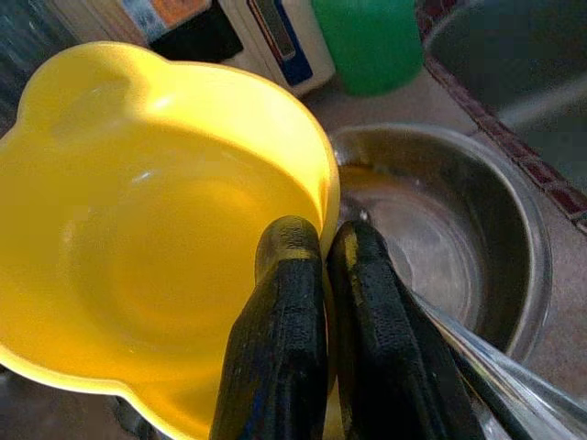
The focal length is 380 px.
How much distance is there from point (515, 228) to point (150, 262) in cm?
14.5

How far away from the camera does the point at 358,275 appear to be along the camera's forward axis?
0.232 feet

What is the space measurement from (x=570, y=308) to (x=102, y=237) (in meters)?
0.177

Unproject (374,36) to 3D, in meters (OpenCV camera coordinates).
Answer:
(0.050, -0.115, 0.228)

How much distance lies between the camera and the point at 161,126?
0.501 ft

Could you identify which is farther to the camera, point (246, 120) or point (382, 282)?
point (246, 120)

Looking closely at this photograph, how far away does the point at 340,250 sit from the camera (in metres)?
0.086

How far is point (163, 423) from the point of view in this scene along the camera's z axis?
0.083m

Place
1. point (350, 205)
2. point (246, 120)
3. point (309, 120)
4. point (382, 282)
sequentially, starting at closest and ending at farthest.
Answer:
point (382, 282) → point (309, 120) → point (246, 120) → point (350, 205)

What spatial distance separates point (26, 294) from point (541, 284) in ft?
0.581

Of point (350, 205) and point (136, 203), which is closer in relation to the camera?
point (136, 203)

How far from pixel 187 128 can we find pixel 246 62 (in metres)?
0.108

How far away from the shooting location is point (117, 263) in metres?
0.147

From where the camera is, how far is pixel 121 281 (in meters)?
0.144

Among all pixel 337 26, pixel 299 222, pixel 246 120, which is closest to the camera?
pixel 299 222

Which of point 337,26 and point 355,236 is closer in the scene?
point 355,236

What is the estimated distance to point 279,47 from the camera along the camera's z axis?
0.235 meters

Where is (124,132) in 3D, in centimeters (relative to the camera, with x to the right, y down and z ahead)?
(-7.1, -3.6, 15.2)

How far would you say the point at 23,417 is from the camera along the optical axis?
22.0 centimetres

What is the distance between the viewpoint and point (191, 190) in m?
0.157

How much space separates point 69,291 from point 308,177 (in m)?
0.097

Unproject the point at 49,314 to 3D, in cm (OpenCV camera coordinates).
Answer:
(-8.2, 3.2, 12.2)

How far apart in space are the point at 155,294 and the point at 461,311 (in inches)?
4.66
